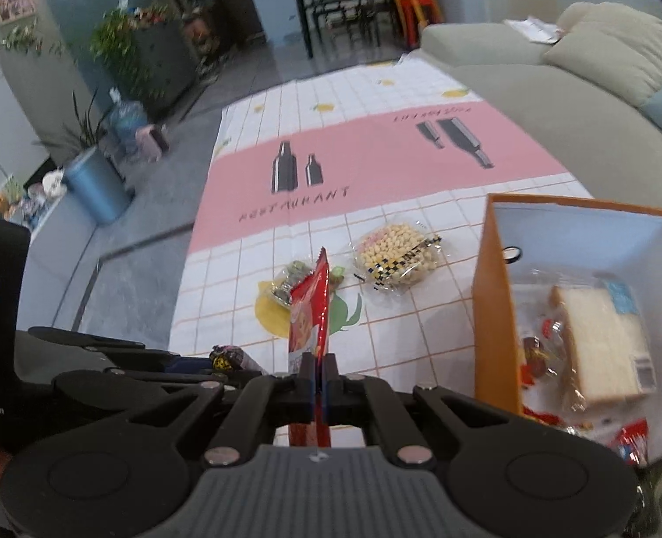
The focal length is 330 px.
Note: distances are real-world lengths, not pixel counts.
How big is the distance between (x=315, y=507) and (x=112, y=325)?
3.869 feet

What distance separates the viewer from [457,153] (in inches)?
17.93

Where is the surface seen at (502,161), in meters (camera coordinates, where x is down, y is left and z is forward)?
(-0.162, -0.256, 0.425)

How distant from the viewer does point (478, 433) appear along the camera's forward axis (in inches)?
2.32

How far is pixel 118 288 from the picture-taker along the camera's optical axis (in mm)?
1061

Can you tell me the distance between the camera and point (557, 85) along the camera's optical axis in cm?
58.2

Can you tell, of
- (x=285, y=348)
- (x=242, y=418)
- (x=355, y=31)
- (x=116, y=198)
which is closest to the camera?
(x=242, y=418)

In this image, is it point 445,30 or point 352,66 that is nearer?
point 445,30

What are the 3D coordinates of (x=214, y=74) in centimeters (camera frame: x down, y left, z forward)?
(-239.3, 139.1, 331.4)

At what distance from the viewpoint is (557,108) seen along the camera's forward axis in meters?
0.51

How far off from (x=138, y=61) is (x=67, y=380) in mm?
2941

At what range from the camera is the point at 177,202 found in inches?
52.96

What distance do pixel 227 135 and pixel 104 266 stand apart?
94.7 centimetres

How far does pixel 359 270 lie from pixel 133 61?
2.84 meters

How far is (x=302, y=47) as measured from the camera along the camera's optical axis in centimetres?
320.5

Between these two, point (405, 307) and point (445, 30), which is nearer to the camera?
point (405, 307)

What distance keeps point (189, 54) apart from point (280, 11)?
147.2 cm

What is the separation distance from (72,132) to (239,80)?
178.2 cm

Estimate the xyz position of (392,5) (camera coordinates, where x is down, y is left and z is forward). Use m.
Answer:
(-2.378, -0.574, 2.202)

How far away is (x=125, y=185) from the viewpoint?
170.6 centimetres

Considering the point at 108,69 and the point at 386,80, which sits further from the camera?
the point at 108,69

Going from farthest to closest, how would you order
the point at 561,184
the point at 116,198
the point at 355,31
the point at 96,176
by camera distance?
the point at 355,31 > the point at 116,198 > the point at 96,176 > the point at 561,184

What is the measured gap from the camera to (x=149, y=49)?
208.6cm
